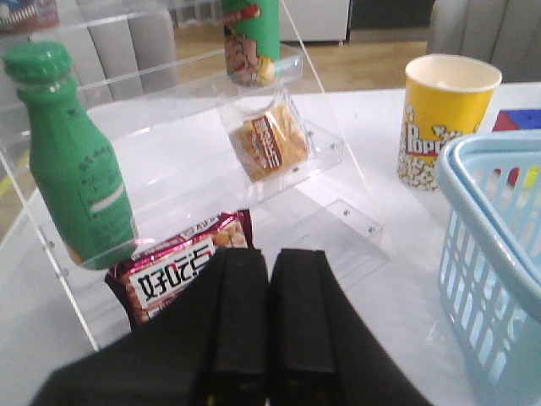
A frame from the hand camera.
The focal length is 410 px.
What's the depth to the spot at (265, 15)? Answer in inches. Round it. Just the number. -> 18
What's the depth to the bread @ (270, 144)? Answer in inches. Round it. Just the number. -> 18
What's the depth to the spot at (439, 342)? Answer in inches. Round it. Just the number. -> 17
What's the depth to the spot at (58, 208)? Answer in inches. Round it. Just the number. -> 14
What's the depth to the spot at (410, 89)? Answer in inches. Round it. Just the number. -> 22
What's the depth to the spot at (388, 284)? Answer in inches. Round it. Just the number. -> 20
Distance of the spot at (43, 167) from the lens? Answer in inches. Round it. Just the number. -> 13
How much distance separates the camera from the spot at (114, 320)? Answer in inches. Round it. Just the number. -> 18
